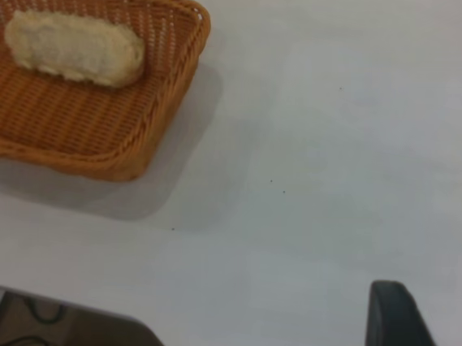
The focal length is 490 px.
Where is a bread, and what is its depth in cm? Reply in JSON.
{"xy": [76, 47], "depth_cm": 49.2}
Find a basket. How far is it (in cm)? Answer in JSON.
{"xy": [89, 130], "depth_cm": 49.5}
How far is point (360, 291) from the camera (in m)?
0.42
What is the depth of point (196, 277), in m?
0.43
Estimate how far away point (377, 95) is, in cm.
52.2
